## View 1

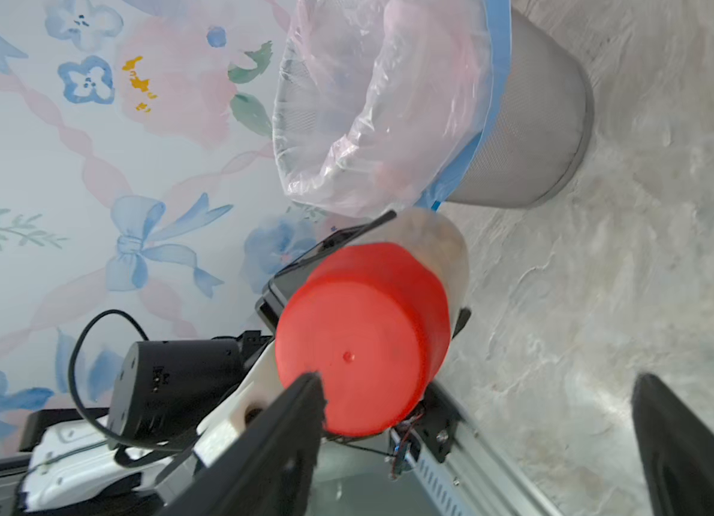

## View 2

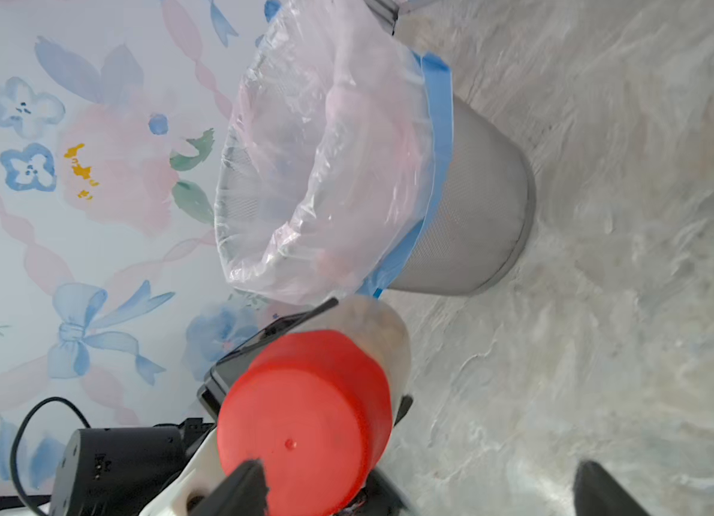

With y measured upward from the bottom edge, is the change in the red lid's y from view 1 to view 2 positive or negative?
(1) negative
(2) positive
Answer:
1
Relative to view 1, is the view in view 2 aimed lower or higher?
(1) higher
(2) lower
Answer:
1
